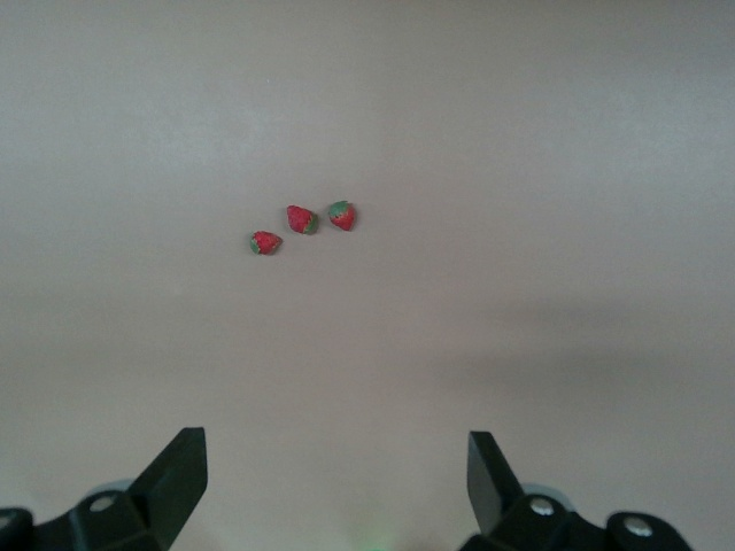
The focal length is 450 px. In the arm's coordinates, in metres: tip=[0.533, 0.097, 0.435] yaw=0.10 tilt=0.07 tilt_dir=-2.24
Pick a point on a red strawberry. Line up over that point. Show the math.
Red strawberry: pixel (264, 241)
Going straight down, the gripper lands at: (374, 268)
Offset right in the image ≈ -0.143 m
Offset up in the image ≈ 0.037 m
Image right, in the arm's axes = (cos(yaw), sin(yaw)) = (cos(0.10), sin(0.10)) = (0.995, 0.100)
Image up, in the arm's axes = (-sin(yaw), cos(yaw)) = (-0.100, 0.995)
Move = offset right × image right + offset up × image up = -0.143 × (0.995, 0.100) + 0.037 × (-0.100, 0.995) = (-0.146, 0.023) m
Target = tip + move = (0.533, 0.097) + (-0.146, 0.023) = (0.387, 0.120) m
Length of the move = √((-0.146)² + 0.023²) = 0.148 m
Already lined up (within 0.02 m)? 0.148 ≥ 0.02, so no
